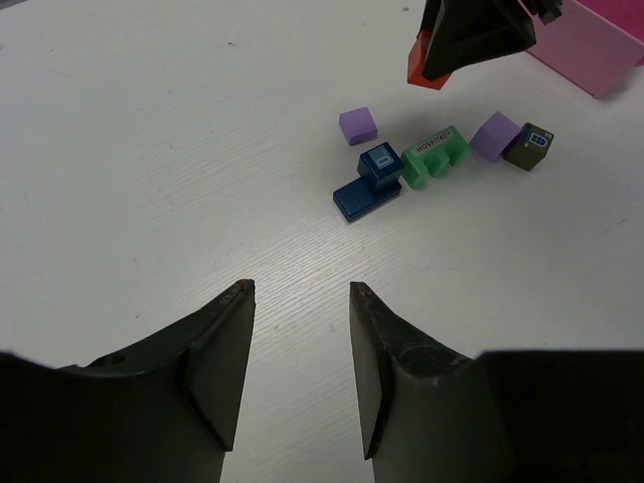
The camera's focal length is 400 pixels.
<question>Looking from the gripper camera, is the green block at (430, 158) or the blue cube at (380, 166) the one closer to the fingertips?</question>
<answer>blue cube</answer>
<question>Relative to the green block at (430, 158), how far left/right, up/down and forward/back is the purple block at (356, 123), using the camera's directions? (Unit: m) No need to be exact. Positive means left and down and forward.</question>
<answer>0.07, -0.04, 0.02</answer>
